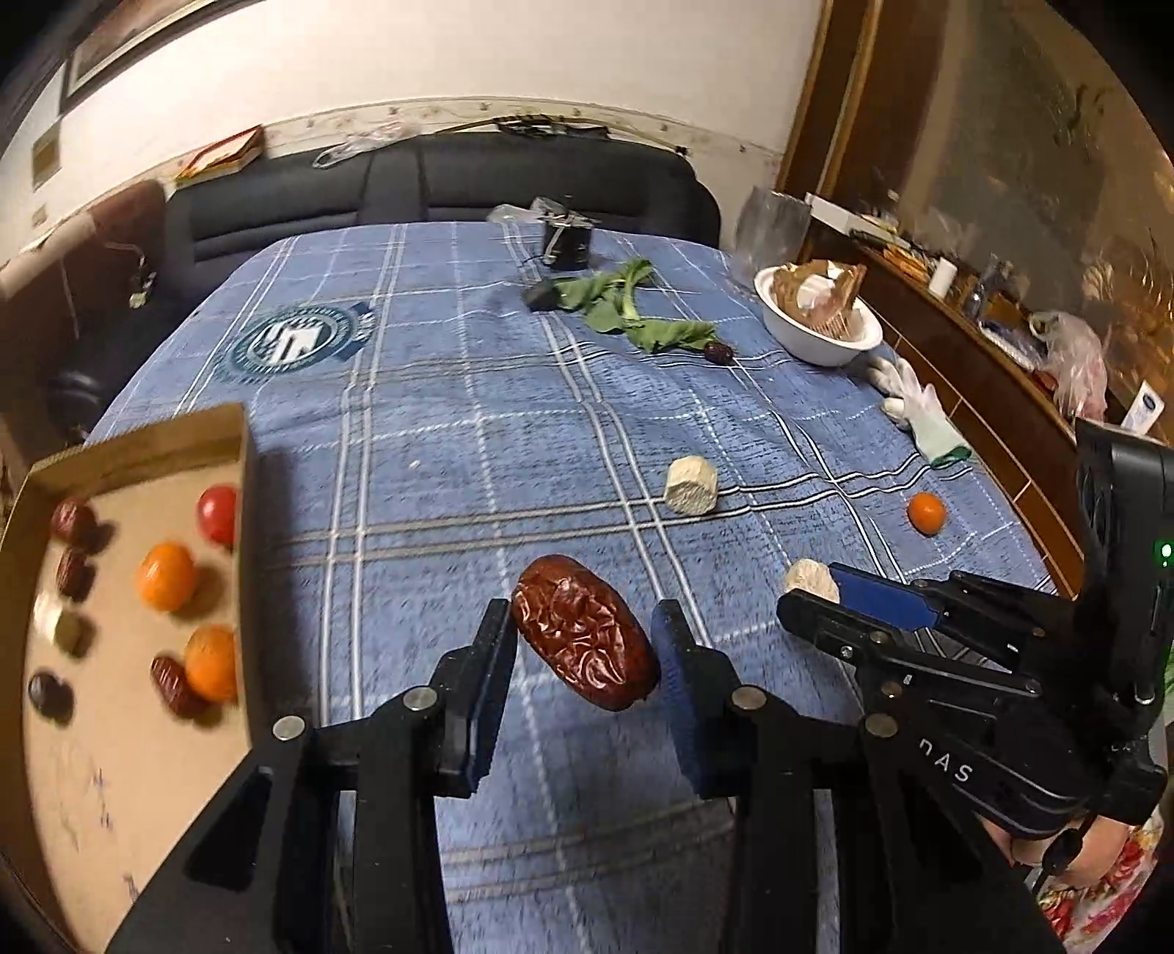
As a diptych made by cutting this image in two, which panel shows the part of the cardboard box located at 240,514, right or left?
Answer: Left
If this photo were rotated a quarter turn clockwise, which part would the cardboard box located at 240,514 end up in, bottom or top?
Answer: Top
